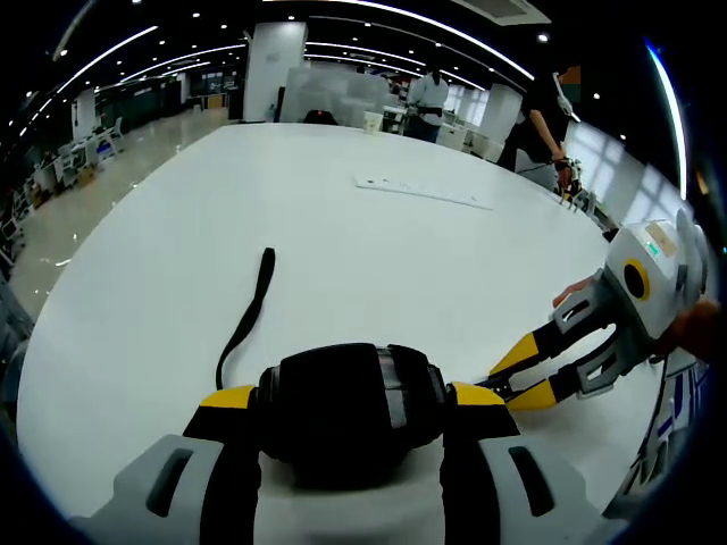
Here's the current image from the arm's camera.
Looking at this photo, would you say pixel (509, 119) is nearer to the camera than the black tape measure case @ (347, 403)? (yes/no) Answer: no
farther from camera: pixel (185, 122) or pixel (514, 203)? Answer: pixel (185, 122)
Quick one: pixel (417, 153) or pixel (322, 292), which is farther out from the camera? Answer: pixel (417, 153)
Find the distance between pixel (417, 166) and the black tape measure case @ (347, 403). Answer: roughly 61.6 cm
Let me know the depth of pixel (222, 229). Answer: roughly 25.6 cm
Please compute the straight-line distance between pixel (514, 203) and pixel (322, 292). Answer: roughly 63.8 cm
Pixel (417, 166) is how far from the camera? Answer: roughly 56.7 cm
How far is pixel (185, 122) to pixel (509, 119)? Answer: roughly 695.9 cm
